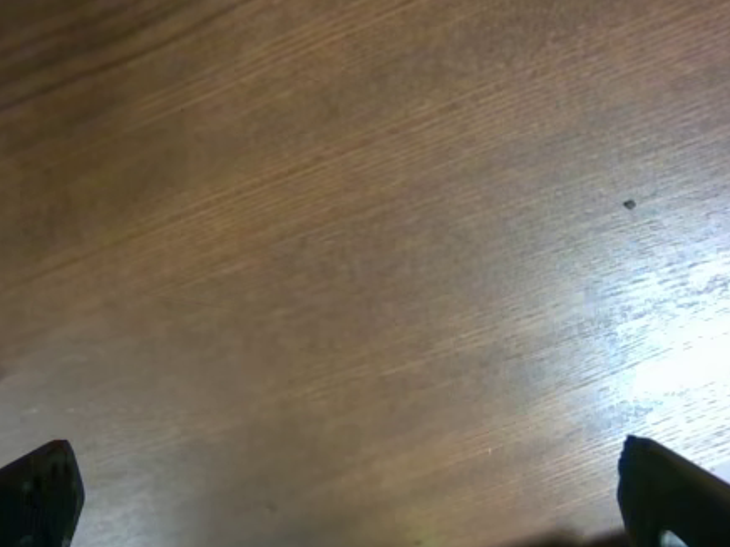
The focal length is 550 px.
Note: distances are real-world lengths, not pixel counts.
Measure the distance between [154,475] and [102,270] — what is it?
0.380 feet

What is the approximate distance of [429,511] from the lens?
0.29 metres

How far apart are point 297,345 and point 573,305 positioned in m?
0.13

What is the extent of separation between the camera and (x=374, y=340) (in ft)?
0.88

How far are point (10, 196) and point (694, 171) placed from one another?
31.6 cm

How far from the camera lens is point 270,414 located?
278mm

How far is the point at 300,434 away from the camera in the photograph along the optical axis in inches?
11.05

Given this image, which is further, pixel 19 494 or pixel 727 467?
pixel 727 467

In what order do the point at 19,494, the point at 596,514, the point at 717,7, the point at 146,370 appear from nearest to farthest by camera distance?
the point at 19,494
the point at 717,7
the point at 146,370
the point at 596,514

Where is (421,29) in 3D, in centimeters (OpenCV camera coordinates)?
(2.4, -10.5, 23.3)

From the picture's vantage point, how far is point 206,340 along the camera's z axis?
0.27 m

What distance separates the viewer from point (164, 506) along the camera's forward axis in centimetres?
29.2

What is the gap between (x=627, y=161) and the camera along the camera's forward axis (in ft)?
0.81

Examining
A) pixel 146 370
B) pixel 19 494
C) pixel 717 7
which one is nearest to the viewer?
pixel 19 494

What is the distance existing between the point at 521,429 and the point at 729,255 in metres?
0.13

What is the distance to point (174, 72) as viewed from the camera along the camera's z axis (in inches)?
9.31

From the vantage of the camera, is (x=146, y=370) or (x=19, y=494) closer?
(x=19, y=494)

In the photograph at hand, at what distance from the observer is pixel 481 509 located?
29.2 centimetres

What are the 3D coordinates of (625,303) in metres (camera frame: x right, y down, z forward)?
(0.123, 0.014, 0.263)

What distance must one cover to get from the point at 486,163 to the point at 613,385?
0.13 meters

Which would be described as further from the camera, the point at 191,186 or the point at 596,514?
the point at 596,514

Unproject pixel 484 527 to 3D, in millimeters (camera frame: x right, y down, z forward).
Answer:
(64, 137, 295)

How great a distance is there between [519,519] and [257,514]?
14.1cm
